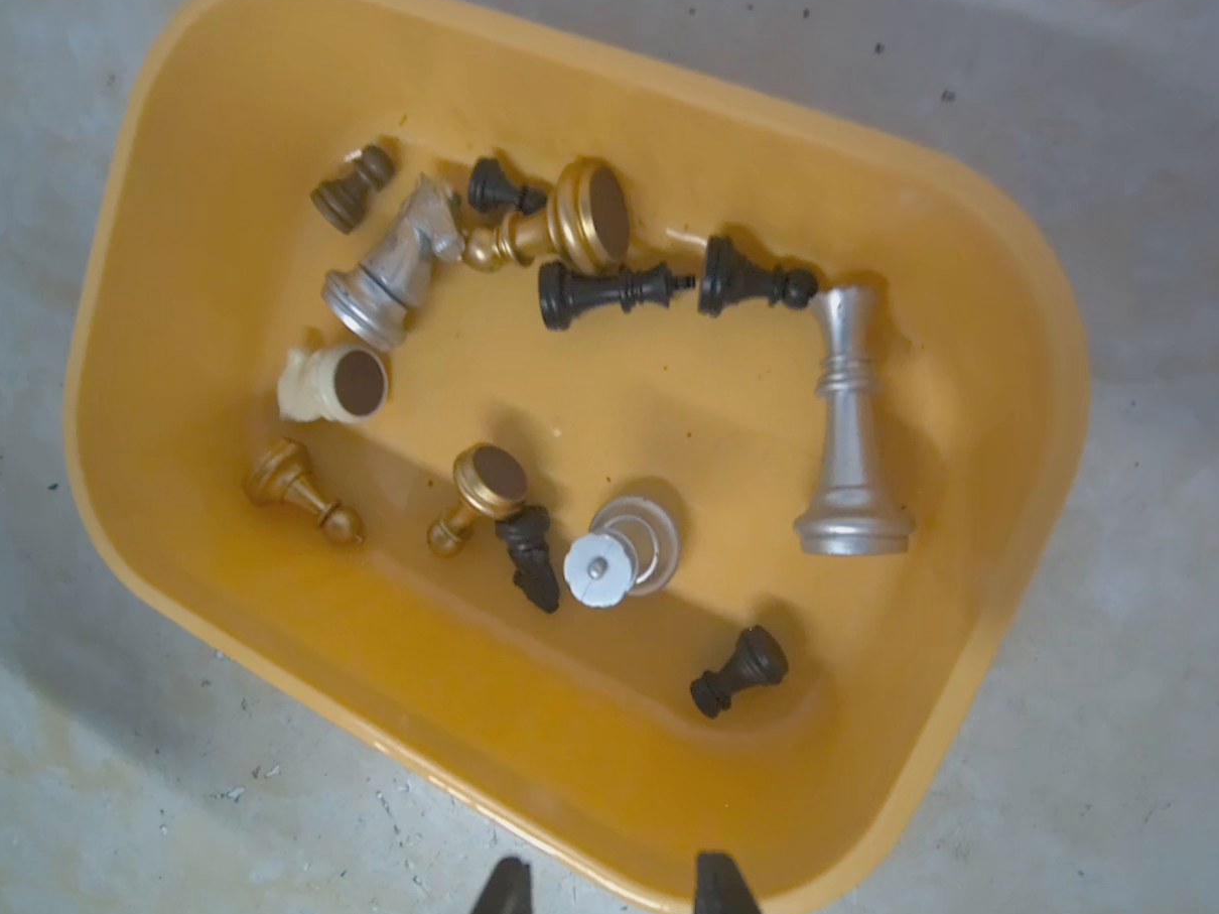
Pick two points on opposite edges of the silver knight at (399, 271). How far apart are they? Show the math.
True size ≈ 4.6 cm
Edge pixels: (347, 327), (453, 216)
Apparent size = √((453 − 347)² + (327 − 216)²) = 153 px
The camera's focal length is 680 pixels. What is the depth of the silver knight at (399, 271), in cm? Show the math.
Depth = focal length × true size / apparent size = 680 × 4.6 / 153 = 20.4 cm
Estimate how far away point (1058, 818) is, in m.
0.192
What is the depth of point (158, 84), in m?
0.181
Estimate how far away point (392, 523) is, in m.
0.241
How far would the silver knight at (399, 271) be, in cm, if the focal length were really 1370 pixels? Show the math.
Depth = focal length × true size / apparent size = 1370 × 4.6 / 153 = 41.2 cm
